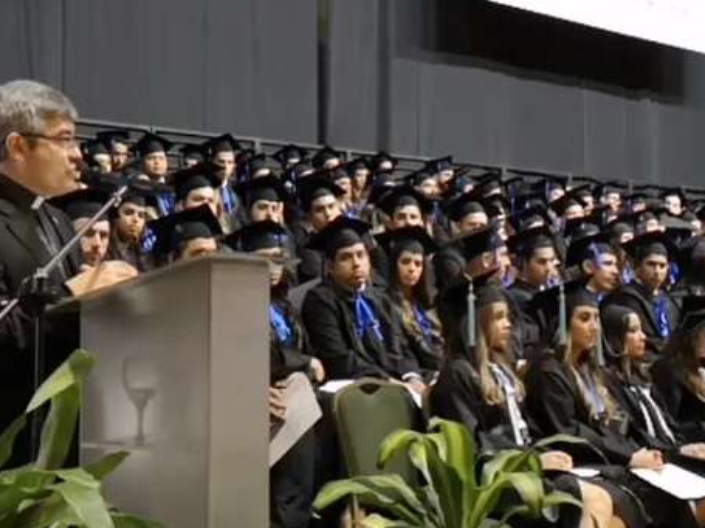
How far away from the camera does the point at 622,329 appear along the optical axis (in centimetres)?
544

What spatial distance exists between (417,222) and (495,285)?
265 centimetres

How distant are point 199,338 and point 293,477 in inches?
101

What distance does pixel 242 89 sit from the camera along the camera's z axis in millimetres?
11215

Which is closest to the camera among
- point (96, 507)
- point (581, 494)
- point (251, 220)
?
point (96, 507)

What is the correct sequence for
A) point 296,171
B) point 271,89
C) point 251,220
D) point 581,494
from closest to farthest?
point 581,494 → point 251,220 → point 296,171 → point 271,89

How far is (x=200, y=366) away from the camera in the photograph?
1561mm

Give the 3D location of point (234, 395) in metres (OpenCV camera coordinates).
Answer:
(-0.15, 0.17, 1.57)

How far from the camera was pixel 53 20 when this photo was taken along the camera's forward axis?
9944 mm

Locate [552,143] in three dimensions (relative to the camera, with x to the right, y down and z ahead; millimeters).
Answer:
(2311, -1397, 13814)

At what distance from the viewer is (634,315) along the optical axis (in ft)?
17.9

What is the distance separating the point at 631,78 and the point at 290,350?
10.5 metres

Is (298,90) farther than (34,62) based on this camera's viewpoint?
Yes

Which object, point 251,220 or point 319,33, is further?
point 319,33

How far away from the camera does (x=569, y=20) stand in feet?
41.0

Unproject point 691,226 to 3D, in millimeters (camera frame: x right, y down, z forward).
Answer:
(2861, -314, 10086)

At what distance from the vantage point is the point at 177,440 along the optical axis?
163 centimetres

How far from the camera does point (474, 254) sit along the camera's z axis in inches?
266

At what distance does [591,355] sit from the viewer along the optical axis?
515cm

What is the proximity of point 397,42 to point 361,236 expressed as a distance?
652 centimetres

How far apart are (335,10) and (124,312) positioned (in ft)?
34.2

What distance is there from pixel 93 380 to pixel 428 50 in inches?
433

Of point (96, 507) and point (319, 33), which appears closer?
point (96, 507)
